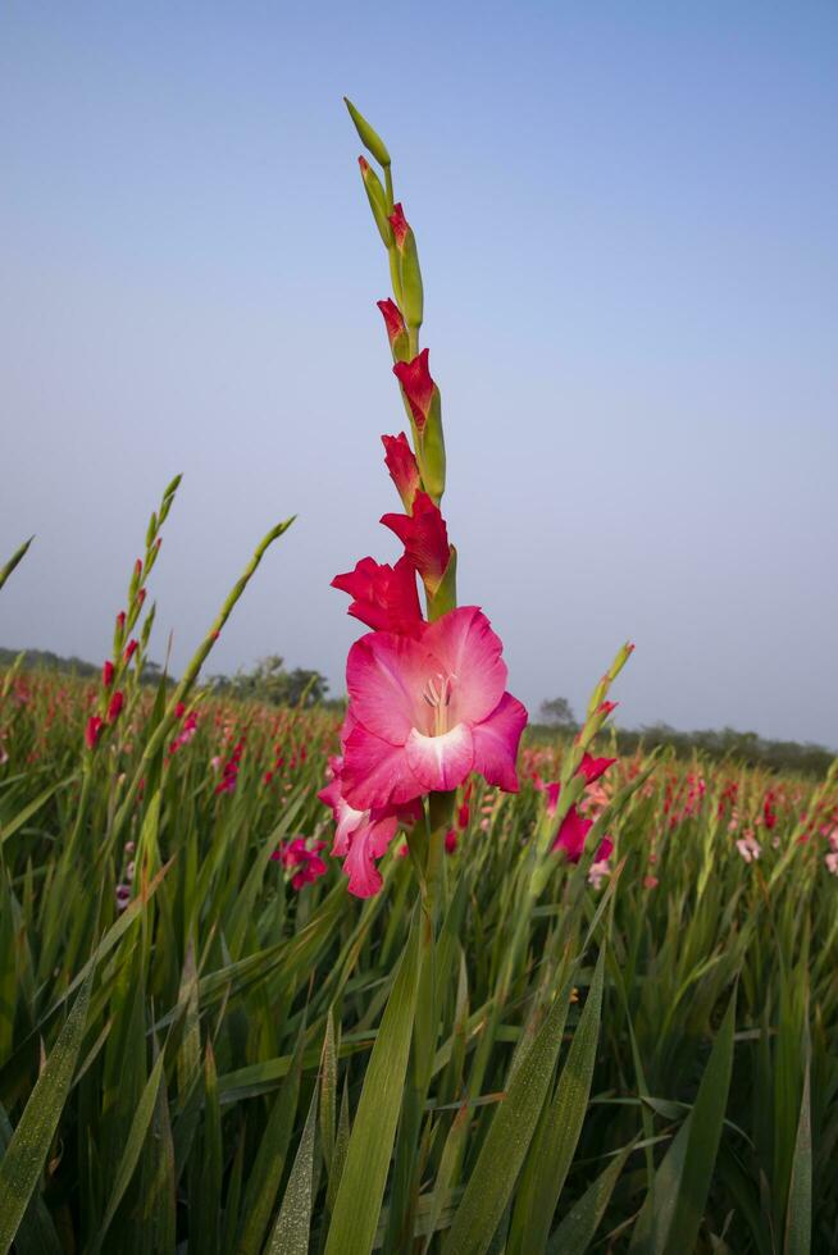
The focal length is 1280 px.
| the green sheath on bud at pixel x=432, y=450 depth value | 0.652 metres |
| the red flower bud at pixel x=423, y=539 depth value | 0.629 metres |
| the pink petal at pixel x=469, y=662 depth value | 0.657 metres |
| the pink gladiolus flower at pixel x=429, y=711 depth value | 0.685 metres |
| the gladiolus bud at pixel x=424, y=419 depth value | 0.653 metres |
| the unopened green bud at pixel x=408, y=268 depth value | 0.667 metres |
